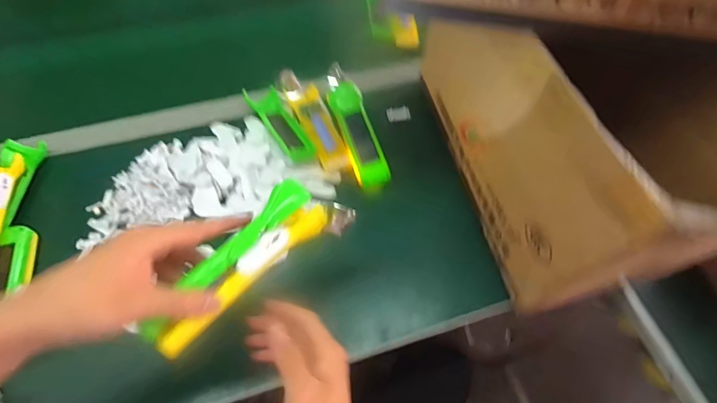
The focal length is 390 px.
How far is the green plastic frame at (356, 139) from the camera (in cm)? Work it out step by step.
Endpoints: (339, 82), (378, 185)
Actual span ≈ 16.0 cm
Span in the image = √((378 − 339)² + (185 − 82)²) = 110 px
Distance from the camera = focal length × actual span ÷ span in the image = 390 × 16.0 ÷ 110 = 56.7 cm
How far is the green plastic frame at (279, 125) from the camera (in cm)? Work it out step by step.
Endpoints: (244, 89), (298, 164)
Actual span ≈ 13.8 cm
Span in the image = √((298 − 244)² + (164 − 89)²) = 92 px
Distance from the camera = focal length × actual span ÷ span in the image = 390 × 13.8 ÷ 92 = 58.5 cm
